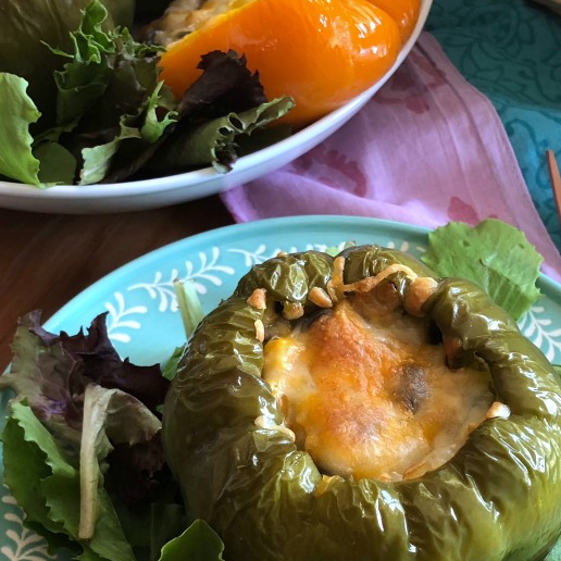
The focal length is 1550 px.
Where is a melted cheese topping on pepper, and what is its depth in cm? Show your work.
Pixel: (374, 394)
Edges: (265, 361), (476, 424)
Apparent span = √((476 − 265)² + (424 − 361)²) = 220 px
Physical span ≈ 5.9 cm
Depth = focal length × physical span ÷ apparent span = 1550 × 5.9 ÷ 220 = 41.6 cm
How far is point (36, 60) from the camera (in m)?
0.507
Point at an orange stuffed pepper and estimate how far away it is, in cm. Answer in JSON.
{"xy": [306, 22], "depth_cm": 51.0}
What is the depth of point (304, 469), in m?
0.388
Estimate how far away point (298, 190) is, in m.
0.539
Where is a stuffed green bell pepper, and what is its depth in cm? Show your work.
Pixel: (369, 445)
Edges: (186, 347), (548, 546)
Apparent span = √((548 − 186)² + (546 − 347)²) = 413 px
Physical span ≈ 10.7 cm
Depth = focal length × physical span ÷ apparent span = 1550 × 10.7 ÷ 413 = 40.2 cm
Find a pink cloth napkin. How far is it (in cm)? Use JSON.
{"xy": [440, 185], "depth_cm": 56.1}
